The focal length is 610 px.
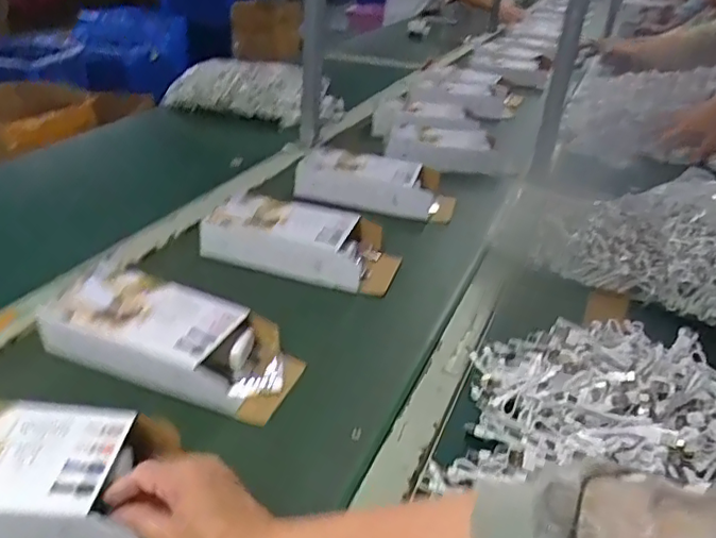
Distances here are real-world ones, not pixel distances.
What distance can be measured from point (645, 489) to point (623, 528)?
0.98 inches

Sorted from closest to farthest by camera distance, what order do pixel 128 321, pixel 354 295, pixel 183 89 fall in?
pixel 128 321 → pixel 354 295 → pixel 183 89

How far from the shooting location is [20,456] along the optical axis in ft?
1.454

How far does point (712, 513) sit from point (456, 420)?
33.8cm

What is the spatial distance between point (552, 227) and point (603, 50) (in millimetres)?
1419

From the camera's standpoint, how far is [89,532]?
0.415 m

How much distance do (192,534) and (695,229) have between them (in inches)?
26.74

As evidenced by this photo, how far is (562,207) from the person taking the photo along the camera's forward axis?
766 millimetres

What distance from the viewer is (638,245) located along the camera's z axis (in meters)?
0.745

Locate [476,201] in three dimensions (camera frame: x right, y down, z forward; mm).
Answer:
(200, -114, 1024)

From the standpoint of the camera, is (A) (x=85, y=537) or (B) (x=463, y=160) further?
(B) (x=463, y=160)

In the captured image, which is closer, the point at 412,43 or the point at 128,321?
the point at 128,321

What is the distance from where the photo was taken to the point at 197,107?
1339mm

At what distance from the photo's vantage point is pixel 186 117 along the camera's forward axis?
4.460 feet

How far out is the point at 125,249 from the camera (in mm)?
789

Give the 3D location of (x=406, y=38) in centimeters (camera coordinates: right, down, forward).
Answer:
(19.0, -90.3, 237.6)

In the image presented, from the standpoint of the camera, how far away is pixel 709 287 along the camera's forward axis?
71.4 cm

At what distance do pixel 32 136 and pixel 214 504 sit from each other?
2.000 meters

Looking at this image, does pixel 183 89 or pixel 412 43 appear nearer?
pixel 183 89

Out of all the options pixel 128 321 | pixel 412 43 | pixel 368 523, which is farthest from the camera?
pixel 412 43

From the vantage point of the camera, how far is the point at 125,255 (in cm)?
78.2

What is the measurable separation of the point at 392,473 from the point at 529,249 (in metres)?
0.380

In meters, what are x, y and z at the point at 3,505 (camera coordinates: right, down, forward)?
(-0.242, 0.162, 0.414)
